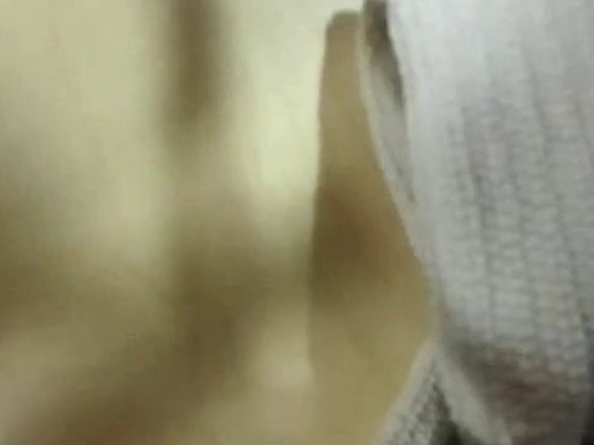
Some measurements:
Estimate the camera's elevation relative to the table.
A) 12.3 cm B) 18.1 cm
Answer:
B
